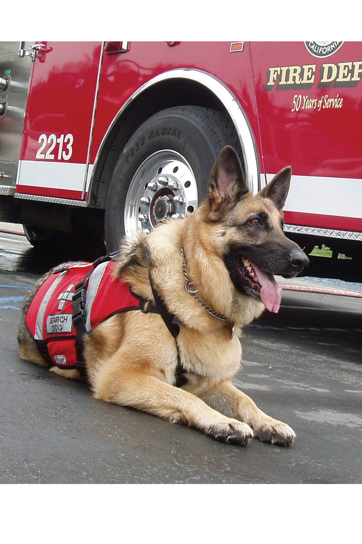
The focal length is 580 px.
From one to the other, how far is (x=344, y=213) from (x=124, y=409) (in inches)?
82.7

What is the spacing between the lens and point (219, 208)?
3.22m

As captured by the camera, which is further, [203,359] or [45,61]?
[45,61]

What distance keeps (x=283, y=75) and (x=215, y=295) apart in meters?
2.04

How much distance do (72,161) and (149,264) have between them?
3043 mm

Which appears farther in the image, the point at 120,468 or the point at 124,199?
the point at 124,199

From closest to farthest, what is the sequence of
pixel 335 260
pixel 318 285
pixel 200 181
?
pixel 200 181
pixel 335 260
pixel 318 285

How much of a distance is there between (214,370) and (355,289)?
31.6 ft

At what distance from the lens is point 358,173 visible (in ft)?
12.9

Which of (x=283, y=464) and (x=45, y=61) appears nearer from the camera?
(x=283, y=464)

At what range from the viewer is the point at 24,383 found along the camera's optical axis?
315cm

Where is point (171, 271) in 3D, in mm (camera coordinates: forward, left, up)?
(3131, 48, 2)

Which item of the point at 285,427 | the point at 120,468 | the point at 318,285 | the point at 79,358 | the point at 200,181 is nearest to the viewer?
the point at 120,468

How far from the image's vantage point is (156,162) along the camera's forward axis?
5160 millimetres

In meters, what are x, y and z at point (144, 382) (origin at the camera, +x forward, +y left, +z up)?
(2.84, 0.18, -0.53)

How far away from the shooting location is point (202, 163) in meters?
4.63

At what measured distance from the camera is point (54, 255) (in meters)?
9.56

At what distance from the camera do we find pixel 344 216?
4031mm

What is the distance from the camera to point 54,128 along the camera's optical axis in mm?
6105

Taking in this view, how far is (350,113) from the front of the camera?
3945mm

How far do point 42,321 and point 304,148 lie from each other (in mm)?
2200

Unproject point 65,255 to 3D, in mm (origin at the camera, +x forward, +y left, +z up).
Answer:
(9281, 1841, 256)

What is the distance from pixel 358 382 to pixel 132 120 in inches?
124
